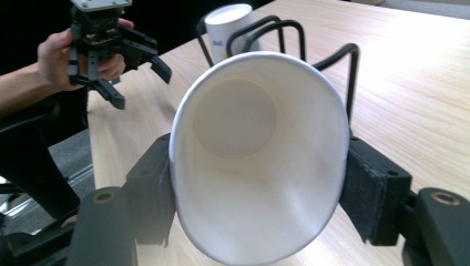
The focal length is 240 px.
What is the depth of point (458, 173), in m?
0.215
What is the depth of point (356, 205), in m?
0.080
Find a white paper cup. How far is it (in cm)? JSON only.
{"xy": [259, 136], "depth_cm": 14.6}
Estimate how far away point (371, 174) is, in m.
0.071
